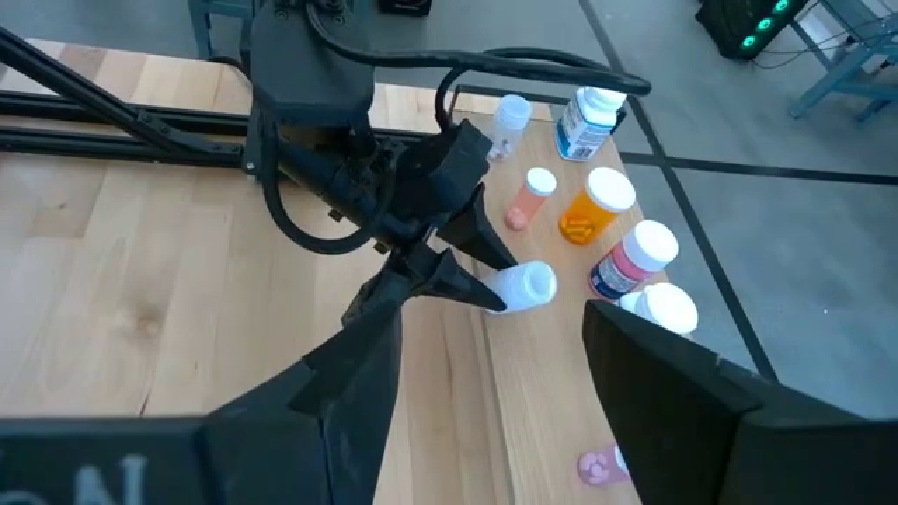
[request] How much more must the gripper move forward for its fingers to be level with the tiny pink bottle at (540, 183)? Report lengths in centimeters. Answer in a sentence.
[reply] For the fingertips to be even with the tiny pink bottle at (540, 183), the arm must advance 27.8 cm.
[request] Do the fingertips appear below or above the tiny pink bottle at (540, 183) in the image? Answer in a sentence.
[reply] The fingertips appear below the tiny pink bottle at (540, 183) in the image.
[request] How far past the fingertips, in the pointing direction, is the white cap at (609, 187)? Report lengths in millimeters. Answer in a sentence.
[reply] Projected onto the approach axis, the distance from the fingertips to the white cap at (609, 187) comes to 289 mm.
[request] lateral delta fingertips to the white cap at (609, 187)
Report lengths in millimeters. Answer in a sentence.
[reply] The left-right offset of the white cap at (609, 187) with respect to the end effector is 128 mm right.
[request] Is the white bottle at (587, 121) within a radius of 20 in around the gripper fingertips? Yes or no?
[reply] Yes.
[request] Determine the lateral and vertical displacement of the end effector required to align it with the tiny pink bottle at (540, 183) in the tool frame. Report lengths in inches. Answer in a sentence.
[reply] To line the gripper up with the tiny pink bottle at (540, 183) in its own frame, it should move 2.6 in right and 1.0 in down.
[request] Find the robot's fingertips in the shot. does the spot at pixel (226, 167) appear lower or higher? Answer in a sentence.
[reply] In the shot, the spot at pixel (226, 167) appears higher than the robot's fingertips.
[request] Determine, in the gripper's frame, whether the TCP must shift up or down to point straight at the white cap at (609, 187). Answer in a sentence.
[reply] To aim directly at the white cap at (609, 187), the end effector must shift, in its own frame, down.
